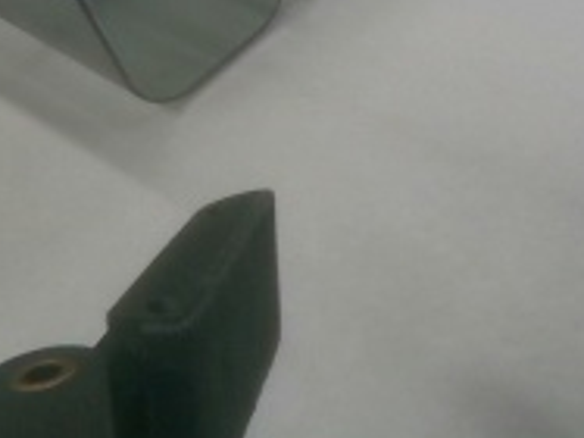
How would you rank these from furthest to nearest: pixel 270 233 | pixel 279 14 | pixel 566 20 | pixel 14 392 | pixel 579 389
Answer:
pixel 279 14
pixel 566 20
pixel 579 389
pixel 270 233
pixel 14 392

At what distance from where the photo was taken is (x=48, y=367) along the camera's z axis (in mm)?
72

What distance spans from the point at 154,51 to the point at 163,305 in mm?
129

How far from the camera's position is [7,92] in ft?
0.738

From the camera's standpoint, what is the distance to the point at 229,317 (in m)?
0.080

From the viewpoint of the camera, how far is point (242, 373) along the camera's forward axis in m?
0.085

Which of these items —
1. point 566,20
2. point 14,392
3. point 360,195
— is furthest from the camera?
point 566,20

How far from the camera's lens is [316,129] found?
188 millimetres

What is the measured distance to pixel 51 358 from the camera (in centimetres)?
7.3

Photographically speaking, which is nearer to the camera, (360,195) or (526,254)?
(526,254)

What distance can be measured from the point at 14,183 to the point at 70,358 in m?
0.141

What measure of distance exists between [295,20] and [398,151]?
66 mm

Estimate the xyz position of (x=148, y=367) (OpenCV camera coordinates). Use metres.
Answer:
(-0.014, 0.015, 0.071)

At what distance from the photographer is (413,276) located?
6.12 inches

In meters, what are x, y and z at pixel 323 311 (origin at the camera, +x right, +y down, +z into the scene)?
(0.008, 0.021, 0.156)

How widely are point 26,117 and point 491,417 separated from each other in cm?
16.1

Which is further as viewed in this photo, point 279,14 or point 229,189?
point 279,14

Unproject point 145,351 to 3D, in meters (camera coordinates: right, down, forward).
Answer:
(-0.014, 0.013, 0.070)

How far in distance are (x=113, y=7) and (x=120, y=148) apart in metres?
0.042

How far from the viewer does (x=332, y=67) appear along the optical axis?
0.201m

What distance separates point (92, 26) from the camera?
0.571 feet

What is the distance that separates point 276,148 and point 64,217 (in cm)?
5.8

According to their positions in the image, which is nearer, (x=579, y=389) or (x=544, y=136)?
(x=579, y=389)
